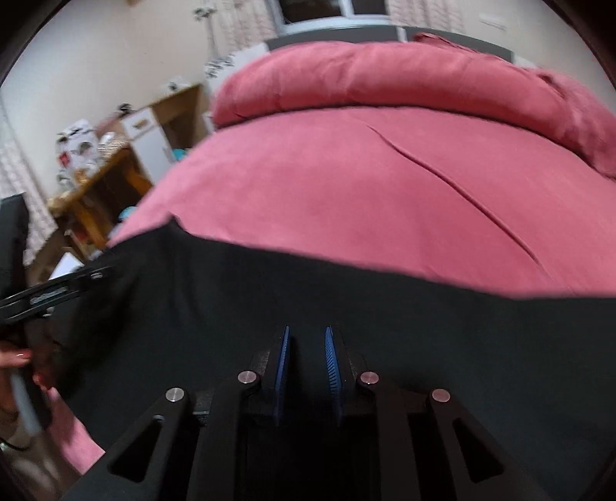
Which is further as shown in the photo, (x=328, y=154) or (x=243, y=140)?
(x=243, y=140)

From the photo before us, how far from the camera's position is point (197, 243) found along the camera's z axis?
0.709ft

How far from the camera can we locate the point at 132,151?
992 mm

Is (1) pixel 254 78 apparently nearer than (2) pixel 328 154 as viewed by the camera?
No

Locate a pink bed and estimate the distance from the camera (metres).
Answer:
[347,193], 0.234 metres

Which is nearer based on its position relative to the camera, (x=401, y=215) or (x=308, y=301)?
(x=308, y=301)

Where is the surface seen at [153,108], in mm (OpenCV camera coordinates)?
(-1087, -1140, 1130)

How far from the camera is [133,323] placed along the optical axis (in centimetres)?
17.6

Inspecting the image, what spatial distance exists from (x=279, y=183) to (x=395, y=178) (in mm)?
138

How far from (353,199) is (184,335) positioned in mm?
196

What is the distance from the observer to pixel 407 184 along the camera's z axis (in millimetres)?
226

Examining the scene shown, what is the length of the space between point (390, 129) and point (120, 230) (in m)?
0.532

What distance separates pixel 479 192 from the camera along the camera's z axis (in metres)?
0.200

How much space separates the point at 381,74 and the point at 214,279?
552 millimetres

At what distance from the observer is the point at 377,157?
275 millimetres

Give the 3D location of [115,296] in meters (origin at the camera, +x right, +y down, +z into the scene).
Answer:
(-0.198, 0.028, 0.186)

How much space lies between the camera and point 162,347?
15.7 cm

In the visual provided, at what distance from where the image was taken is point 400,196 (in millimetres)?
215

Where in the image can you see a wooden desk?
(96, 185)
